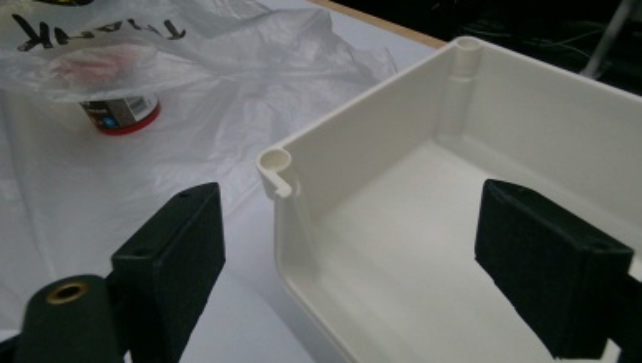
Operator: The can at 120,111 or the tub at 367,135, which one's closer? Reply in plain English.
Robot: Of the can at 120,111 and the tub at 367,135, the one nearer the lens is the tub.
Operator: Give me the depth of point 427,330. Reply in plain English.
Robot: The distance from the camera to point 427,330 is 20.7 cm.
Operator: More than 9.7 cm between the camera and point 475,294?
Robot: yes
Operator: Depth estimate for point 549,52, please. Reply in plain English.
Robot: From where the picture was taken, point 549,52 is about 162.9 cm away.
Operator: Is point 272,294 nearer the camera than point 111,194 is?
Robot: yes
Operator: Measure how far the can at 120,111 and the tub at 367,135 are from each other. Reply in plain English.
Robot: As the crow flies, the can at 120,111 to the tub at 367,135 is 23.0 cm.
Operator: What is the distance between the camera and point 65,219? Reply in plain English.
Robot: Point 65,219 has a depth from the camera of 27.5 cm.
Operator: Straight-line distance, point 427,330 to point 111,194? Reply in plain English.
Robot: Point 111,194 lies at a distance from point 427,330 of about 25.5 cm.
